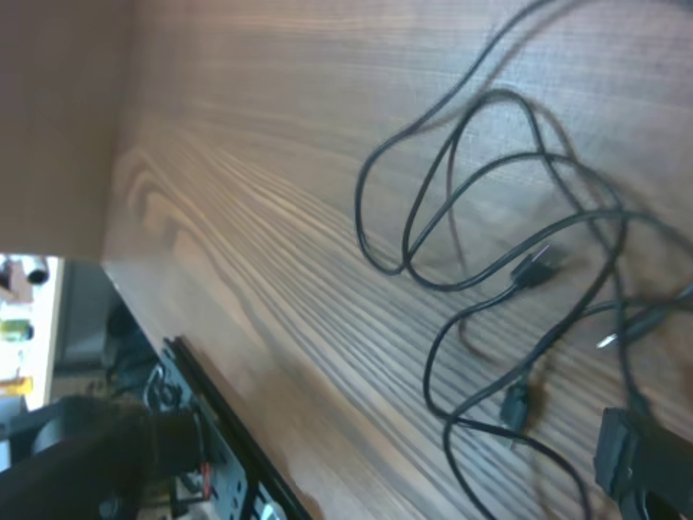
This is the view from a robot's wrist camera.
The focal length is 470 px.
Query: Which is nearer in depth, the surface at (644, 432) or the surface at (80, 269)?
Result: surface at (644, 432)
Query: I'm trying to tell which is farther from the camera, the surface at (38, 218) or the surface at (494, 262).
Result: surface at (38, 218)
Query: What depth does the camera see the surface at (25, 481) at (cm)? Number only.
Result: 6.6
Query: Which one is less deep in the scene, the surface at (420, 441) or the surface at (244, 373)?
Result: surface at (420, 441)
